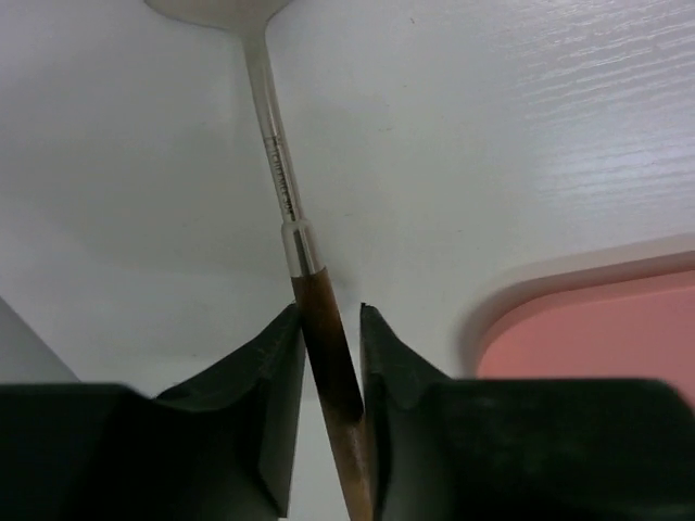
What's the camera's distance to the spot at (204, 385) (m)?
=> 0.079
What's the camera's distance to the spot at (320, 20) (m)?
=> 0.110
What's the camera's distance to the spot at (613, 85) (m)?
=> 0.112
What's the camera's distance to the spot at (420, 78) (m)?
=> 0.116
